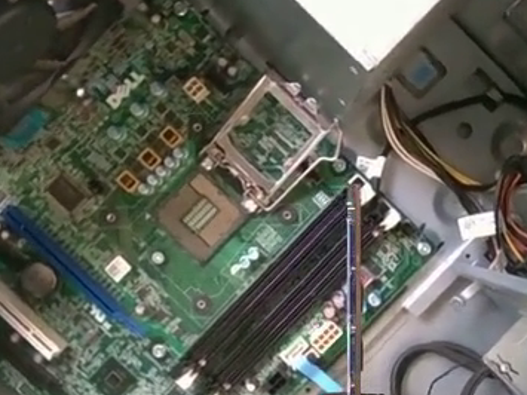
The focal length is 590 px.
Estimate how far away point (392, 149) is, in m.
0.360
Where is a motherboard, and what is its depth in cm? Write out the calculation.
Pixel: (138, 265)
Edge pixels: (19, 394), (312, 105)
Size in the image = sqrt((312 - 19)^2 + (394 - 105)^2) = 412 px
Real size ≈ 24.7 cm
Distance = focal length * real size / size in the image = 590 * 24.7 / 412 = 35.4 cm
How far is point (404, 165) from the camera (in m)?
0.362
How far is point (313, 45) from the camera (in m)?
0.238
